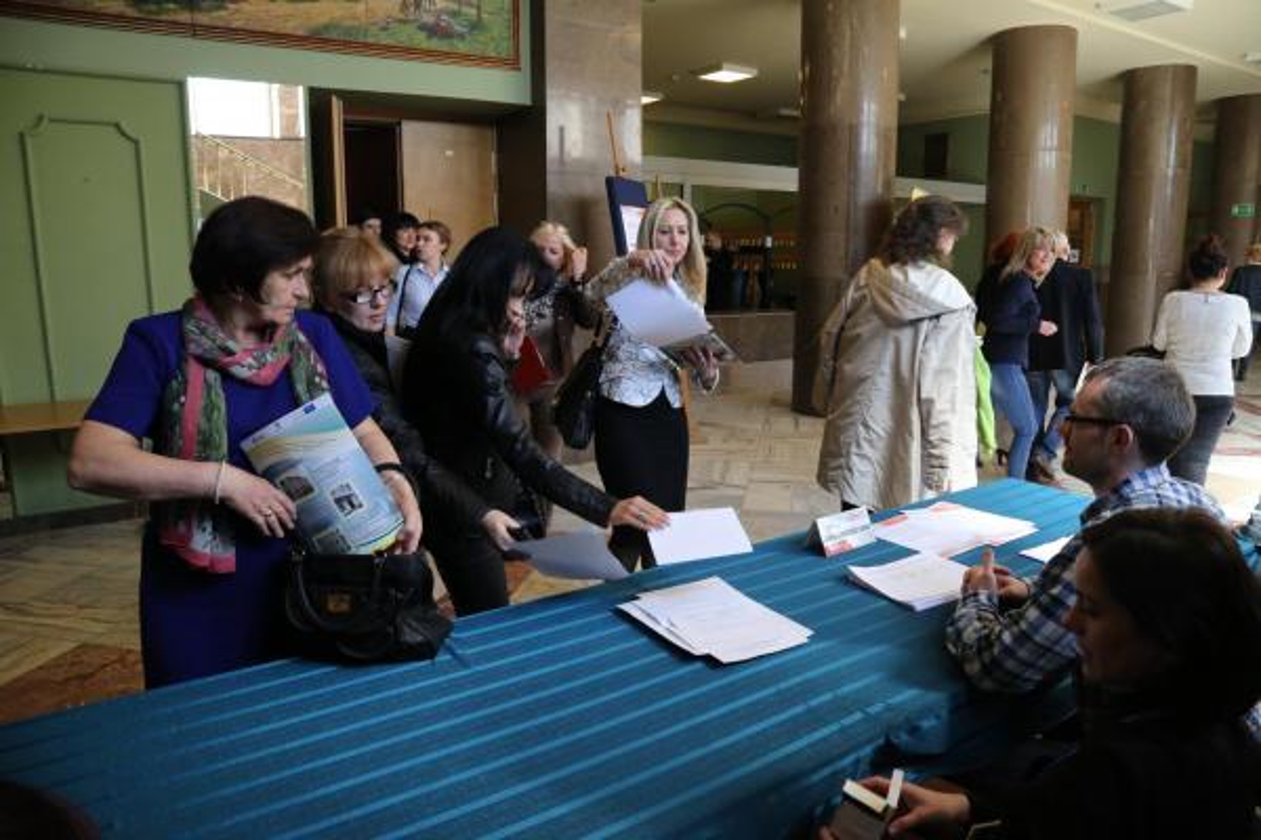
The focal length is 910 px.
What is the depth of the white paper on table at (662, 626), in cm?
178.6
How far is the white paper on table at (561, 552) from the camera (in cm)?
173.6
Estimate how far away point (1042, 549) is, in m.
2.294
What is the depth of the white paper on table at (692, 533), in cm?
214.3
